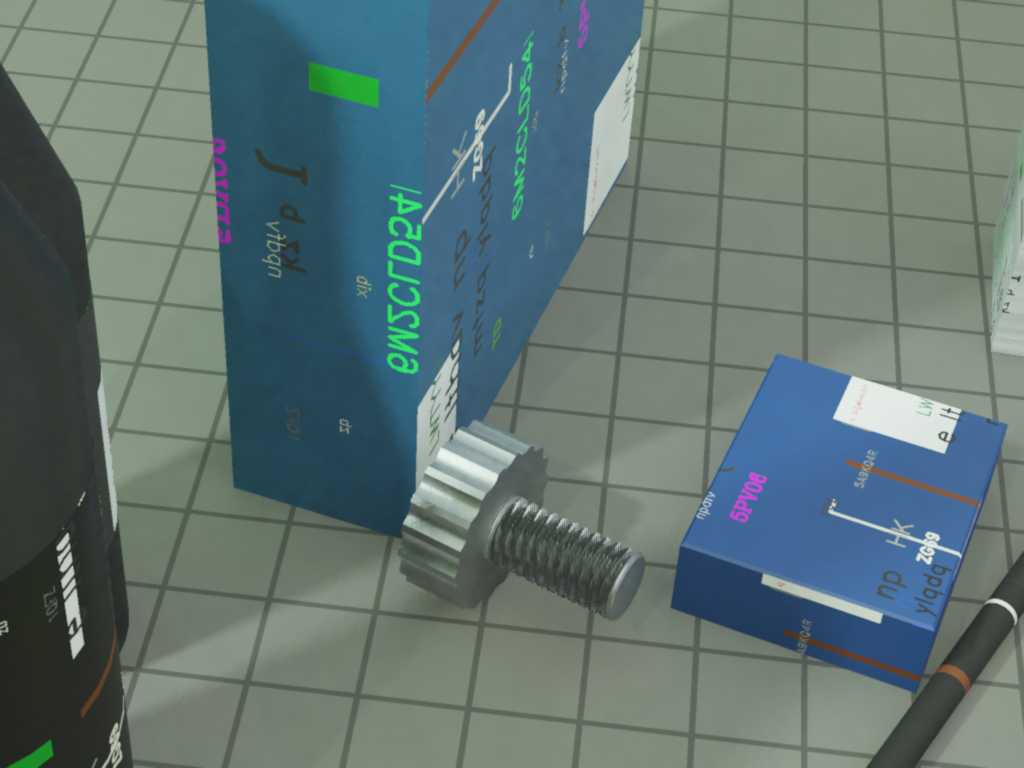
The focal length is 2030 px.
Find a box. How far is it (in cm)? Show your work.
Position in the image: (839, 521)
Edges: (716, 473), (963, 559)
Apparent size = √((963 - 716)² + (559 - 473)²) = 262 px
Actual size ≈ 7.0 cm
Depth = focal length · actual size / apparent size = 2030 · 7.0 / 262 = 54.2 cm
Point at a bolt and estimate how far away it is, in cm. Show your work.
Position in the image: (506, 530)
Edges: (420, 487), (635, 594)
Apparent size = √((635 - 420)² + (594 - 487)²) = 240 px
Actual size ≈ 6.3 cm
Depth = focal length · actual size / apparent size = 2030 · 6.3 / 240 = 53.3 cm
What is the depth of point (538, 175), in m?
0.589
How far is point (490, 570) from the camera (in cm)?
54.7
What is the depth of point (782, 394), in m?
0.583
